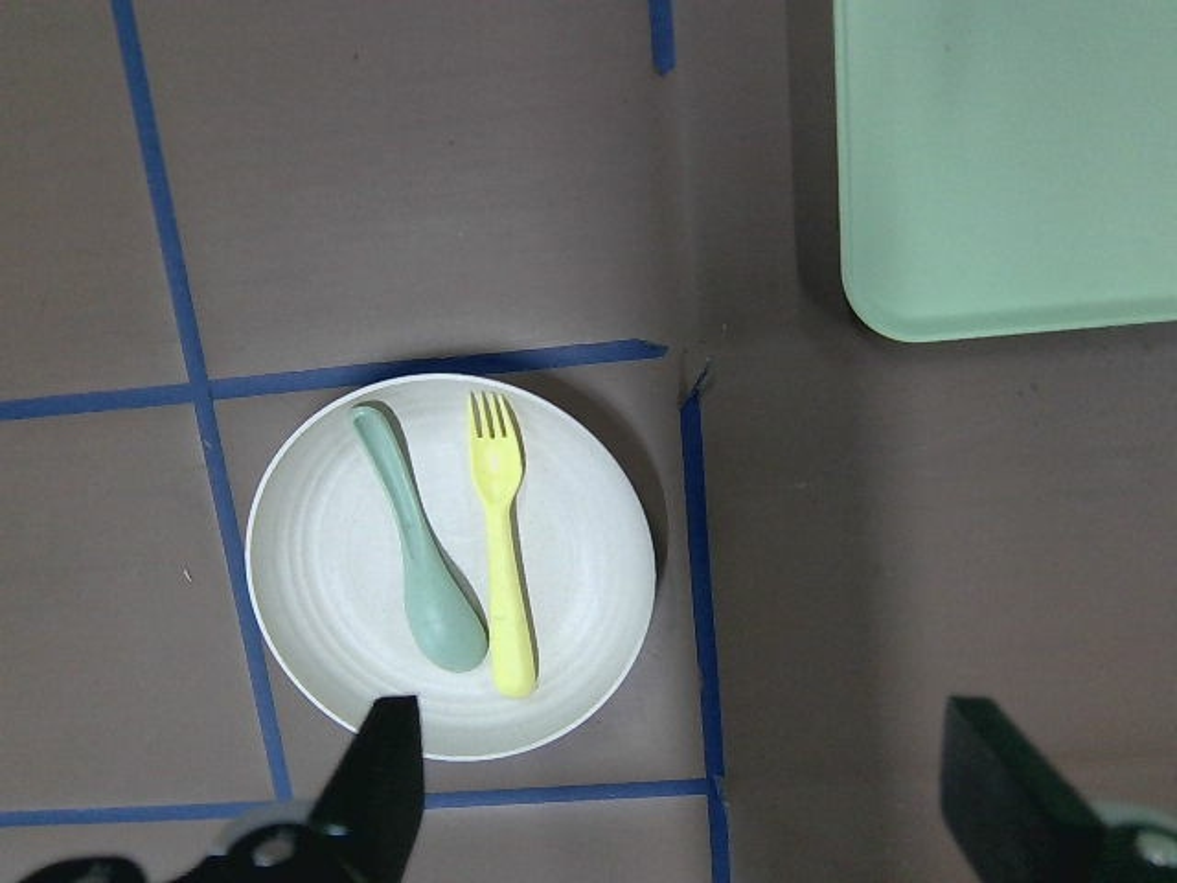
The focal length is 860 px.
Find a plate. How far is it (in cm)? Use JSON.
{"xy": [320, 538], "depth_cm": 44.1}
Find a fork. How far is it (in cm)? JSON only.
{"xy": [497, 449], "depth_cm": 41.9}
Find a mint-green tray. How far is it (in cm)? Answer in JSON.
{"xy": [1006, 127], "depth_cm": 37.9}
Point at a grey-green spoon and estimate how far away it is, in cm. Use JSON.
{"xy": [447, 626], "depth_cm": 44.3}
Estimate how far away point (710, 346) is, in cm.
41.1
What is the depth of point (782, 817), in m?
0.470
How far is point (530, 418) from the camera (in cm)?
41.7
